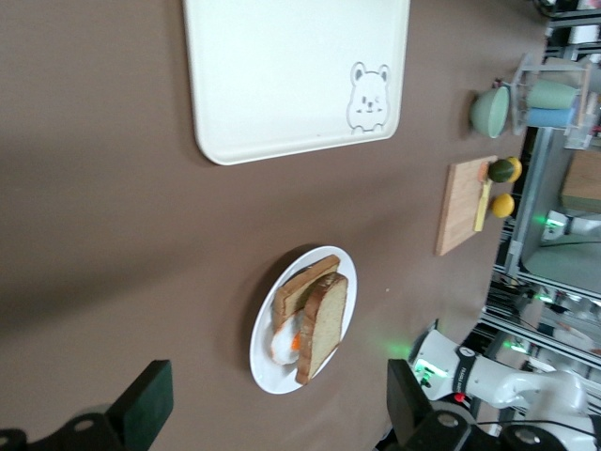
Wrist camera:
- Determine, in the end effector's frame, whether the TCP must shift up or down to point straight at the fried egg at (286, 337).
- Down.
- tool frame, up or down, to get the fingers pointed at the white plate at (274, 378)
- Down.
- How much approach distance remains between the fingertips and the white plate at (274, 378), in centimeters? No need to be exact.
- 33 centimeters.
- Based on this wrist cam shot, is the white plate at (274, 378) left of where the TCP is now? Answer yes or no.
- Yes.
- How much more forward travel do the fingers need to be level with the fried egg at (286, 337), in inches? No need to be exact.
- 12 inches.
